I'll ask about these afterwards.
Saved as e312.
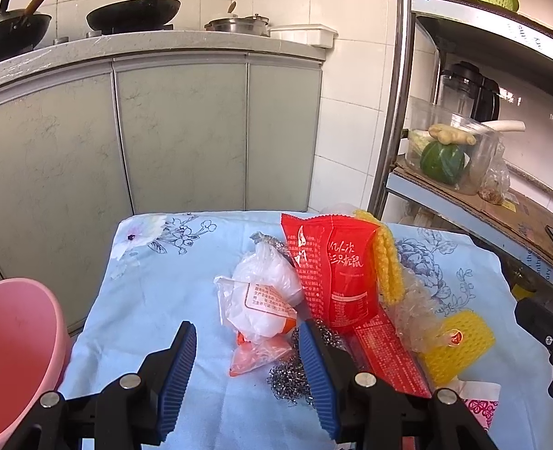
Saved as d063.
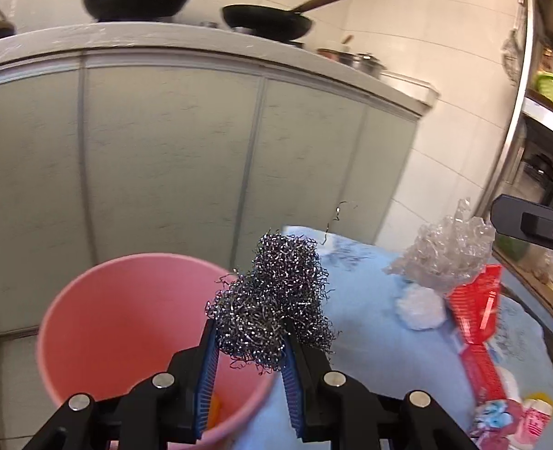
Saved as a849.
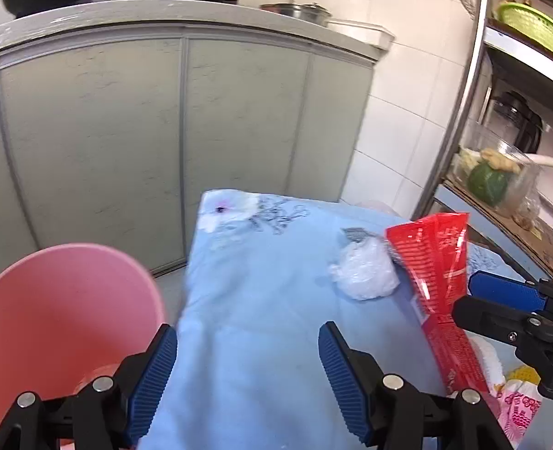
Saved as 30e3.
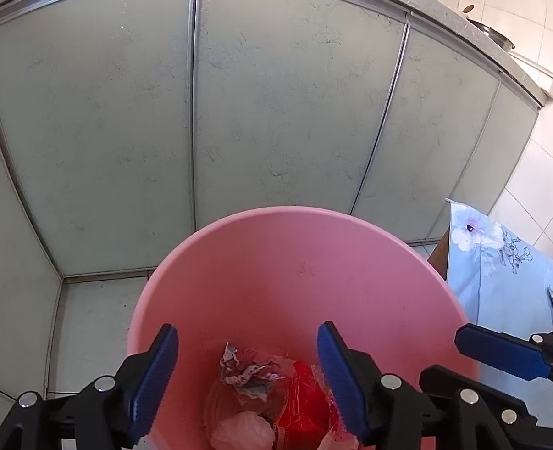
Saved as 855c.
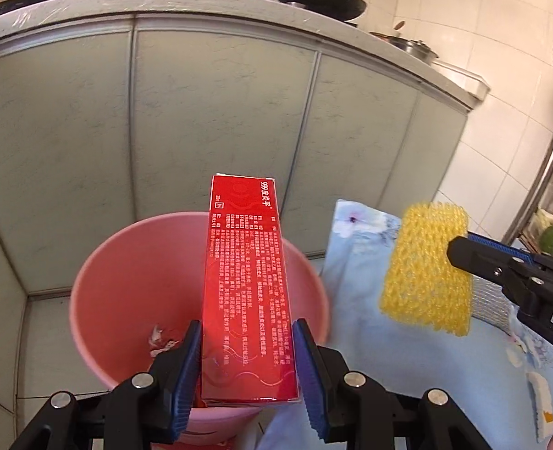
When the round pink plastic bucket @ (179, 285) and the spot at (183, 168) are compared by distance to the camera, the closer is the round pink plastic bucket @ (179, 285).
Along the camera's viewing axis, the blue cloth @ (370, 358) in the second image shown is 261 millimetres out.
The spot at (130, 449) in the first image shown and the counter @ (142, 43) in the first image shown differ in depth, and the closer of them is the spot at (130, 449) in the first image shown.
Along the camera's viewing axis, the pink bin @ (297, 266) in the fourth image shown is 259 millimetres out.
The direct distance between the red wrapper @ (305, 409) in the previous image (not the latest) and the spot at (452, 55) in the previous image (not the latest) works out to 737 millimetres.
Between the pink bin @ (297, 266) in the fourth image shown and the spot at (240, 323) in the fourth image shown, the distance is 86 millimetres.
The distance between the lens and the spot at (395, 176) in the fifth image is 936 millimetres.
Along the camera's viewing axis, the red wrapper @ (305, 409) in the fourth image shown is 222 millimetres out.
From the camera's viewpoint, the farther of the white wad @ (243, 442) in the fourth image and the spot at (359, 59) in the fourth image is the spot at (359, 59) in the fourth image.
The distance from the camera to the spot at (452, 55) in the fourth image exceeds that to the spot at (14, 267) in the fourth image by 105 millimetres.
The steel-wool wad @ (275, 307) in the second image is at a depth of 115 millimetres.
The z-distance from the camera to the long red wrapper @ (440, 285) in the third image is 233 millimetres.
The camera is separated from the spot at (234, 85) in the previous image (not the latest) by 439 millimetres.
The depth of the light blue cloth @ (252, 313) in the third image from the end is 242 millimetres.
